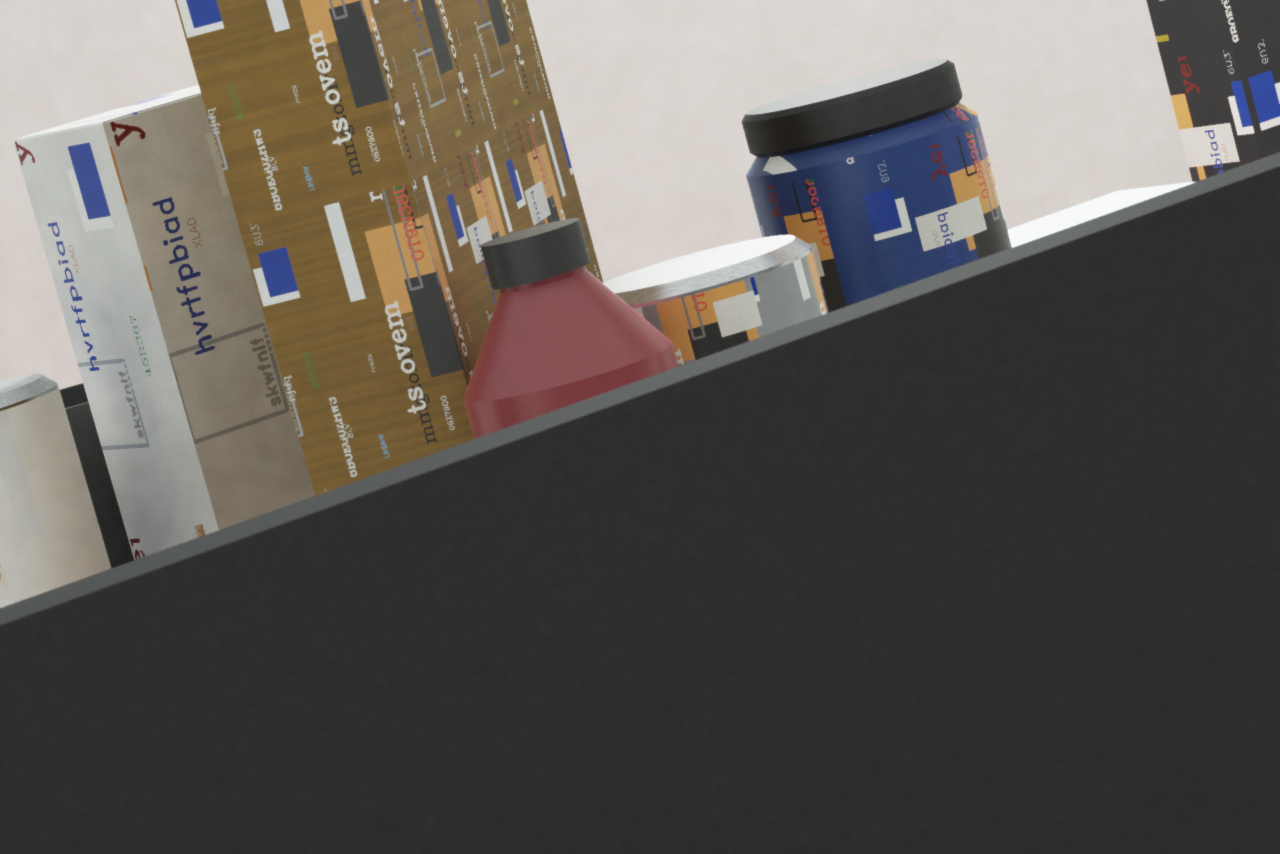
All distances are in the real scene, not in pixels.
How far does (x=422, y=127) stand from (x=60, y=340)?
13.057 ft

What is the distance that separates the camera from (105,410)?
59.81 inches

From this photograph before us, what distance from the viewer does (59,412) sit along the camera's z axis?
1476 millimetres

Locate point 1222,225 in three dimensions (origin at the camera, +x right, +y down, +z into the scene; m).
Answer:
(0.123, -0.043, 0.961)

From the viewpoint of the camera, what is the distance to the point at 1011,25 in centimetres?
469.8

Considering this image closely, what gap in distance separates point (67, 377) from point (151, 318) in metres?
3.870

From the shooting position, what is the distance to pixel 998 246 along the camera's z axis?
151.6 centimetres

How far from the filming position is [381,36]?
4.418ft

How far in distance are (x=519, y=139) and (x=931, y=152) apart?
13.6 centimetres

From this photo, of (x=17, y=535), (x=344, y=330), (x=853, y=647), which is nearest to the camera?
(x=853, y=647)

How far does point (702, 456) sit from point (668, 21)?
400.2cm

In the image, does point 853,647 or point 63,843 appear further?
point 853,647

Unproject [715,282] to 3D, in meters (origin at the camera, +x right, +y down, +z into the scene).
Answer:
(0.023, -0.043, 1.361)

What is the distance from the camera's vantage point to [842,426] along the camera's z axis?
0.906m

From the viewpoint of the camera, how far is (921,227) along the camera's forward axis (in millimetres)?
1497

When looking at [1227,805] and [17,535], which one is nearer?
[1227,805]

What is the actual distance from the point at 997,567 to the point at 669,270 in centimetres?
48.2

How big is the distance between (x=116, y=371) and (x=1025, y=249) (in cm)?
61.3

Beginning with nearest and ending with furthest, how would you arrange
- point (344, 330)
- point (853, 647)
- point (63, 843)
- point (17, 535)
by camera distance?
point (63, 843) < point (853, 647) < point (344, 330) < point (17, 535)

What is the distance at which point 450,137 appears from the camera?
139.6 cm

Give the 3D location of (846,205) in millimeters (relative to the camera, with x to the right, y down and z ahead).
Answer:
(68, -73, 1496)

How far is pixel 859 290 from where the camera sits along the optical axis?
150.0cm

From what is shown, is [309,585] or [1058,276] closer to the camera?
[309,585]
